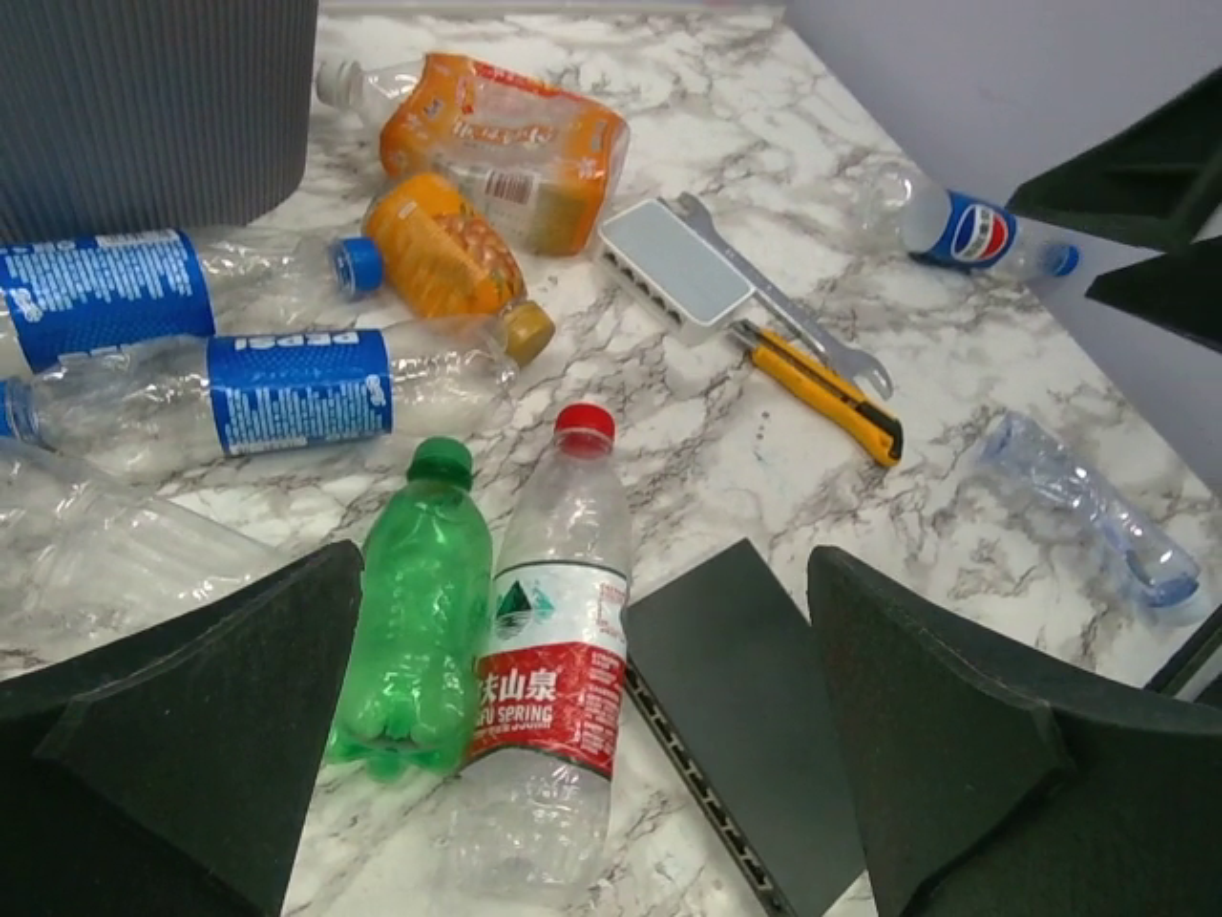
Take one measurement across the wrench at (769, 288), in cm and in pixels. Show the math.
True size ≈ 22.2 cm
Opposite edges: (672, 201), (890, 396)
Size in the image = √((890 - 672)² + (396 - 201)²) = 292 px
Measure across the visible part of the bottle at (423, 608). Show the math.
True size ≈ 15.7 cm
Opposite edges: (394, 775), (454, 441)
Size in the image = √((454 - 394)² + (775 - 441)²) = 339 px
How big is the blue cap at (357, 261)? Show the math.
True size ≈ 3.0 cm
Opposite edges: (351, 237), (365, 292)
Size in the image = √((365 - 351)² + (292 - 237)²) = 57 px
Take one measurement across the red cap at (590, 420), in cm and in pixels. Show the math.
True size ≈ 2.9 cm
Opposite edges: (558, 416), (612, 423)
Size in the image = √((612 - 558)² + (423 - 416)²) = 54 px
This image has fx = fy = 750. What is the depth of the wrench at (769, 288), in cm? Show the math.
Depth = focal length × true size / size in the image = 750 × 22.2 / 292 = 57.0 cm
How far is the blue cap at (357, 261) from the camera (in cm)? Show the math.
Depth = focal length × true size / size in the image = 750 × 3.0 / 57 = 39.5 cm
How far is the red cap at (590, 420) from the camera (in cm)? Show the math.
Depth = focal length × true size / size in the image = 750 × 2.9 / 54 = 40.3 cm
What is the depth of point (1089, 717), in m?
0.064
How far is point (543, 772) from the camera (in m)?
0.277
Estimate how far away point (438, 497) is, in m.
0.339
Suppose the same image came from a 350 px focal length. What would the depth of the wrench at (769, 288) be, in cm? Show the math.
Depth = focal length × true size / size in the image = 350 × 22.2 / 292 = 26.6 cm
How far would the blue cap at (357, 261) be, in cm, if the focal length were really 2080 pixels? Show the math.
Depth = focal length × true size / size in the image = 2080 × 3.0 / 57 = 109.5 cm
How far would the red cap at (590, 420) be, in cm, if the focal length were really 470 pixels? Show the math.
Depth = focal length × true size / size in the image = 470 × 2.9 / 54 = 25.2 cm
